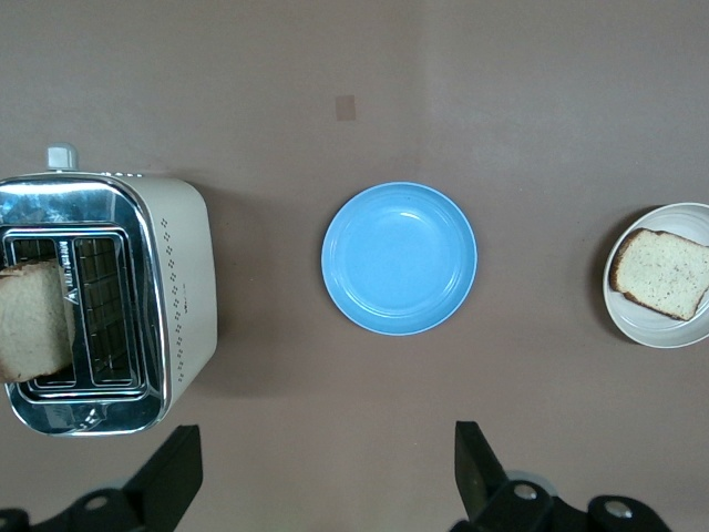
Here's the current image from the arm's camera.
foreground pick, the toaster vs the blue plate: toaster
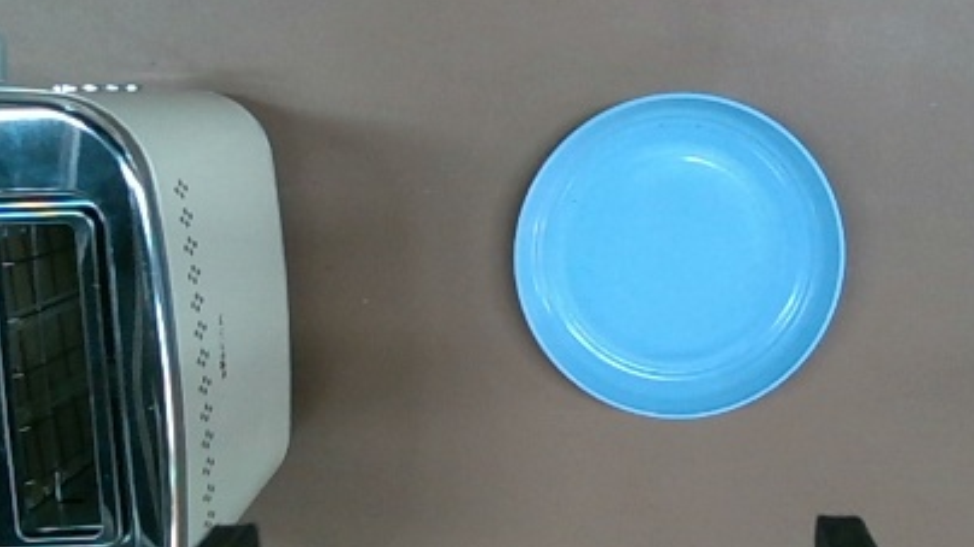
foreground pick, the toaster vs the blue plate: toaster
